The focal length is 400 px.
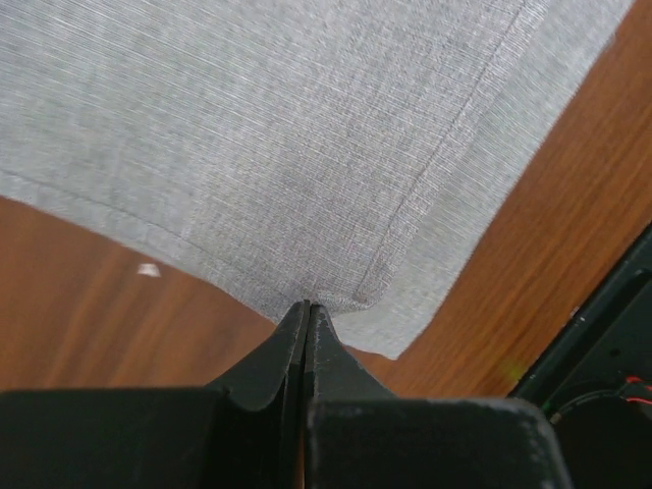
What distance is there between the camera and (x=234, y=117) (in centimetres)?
17.2

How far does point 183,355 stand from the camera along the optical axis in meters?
0.208

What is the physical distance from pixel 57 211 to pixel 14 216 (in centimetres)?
1.9

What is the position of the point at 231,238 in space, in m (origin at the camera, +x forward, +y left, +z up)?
(0.187, 0.048, 0.004)

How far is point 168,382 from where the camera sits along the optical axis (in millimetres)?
212

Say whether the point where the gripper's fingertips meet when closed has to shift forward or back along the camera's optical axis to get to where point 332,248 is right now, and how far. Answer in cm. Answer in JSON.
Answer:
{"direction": "forward", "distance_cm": 4.3}

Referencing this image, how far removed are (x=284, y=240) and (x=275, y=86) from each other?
2.71 inches

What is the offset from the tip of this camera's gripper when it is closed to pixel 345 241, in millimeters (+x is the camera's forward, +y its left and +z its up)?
(43, -15, 27)

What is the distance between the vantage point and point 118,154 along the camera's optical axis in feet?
0.565

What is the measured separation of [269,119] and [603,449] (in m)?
0.228

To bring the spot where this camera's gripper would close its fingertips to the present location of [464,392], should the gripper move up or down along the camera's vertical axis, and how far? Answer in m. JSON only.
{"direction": "down", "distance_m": 0.063}

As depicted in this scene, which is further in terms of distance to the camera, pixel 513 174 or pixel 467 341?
pixel 467 341

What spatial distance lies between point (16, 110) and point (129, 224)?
0.062 m

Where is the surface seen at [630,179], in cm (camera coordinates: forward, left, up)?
(20.5, -15.6, 3.6)

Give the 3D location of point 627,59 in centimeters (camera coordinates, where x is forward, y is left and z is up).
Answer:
(18.5, -13.8, 8.8)

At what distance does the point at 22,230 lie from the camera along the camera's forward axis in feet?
0.582

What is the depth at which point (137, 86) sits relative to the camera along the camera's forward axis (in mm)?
165

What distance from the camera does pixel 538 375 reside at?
9.38 inches

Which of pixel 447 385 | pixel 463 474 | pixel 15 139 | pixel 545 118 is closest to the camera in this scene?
pixel 463 474

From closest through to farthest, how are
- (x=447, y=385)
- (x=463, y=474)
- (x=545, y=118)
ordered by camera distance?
1. (x=463, y=474)
2. (x=545, y=118)
3. (x=447, y=385)

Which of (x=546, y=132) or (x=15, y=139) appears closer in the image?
(x=15, y=139)

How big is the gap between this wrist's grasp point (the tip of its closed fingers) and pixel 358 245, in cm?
5.5

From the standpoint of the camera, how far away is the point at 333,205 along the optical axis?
18.6 centimetres

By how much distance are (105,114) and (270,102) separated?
7.0cm

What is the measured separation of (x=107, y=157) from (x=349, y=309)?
0.132m

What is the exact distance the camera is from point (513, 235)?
0.682ft

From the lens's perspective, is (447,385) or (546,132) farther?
(447,385)
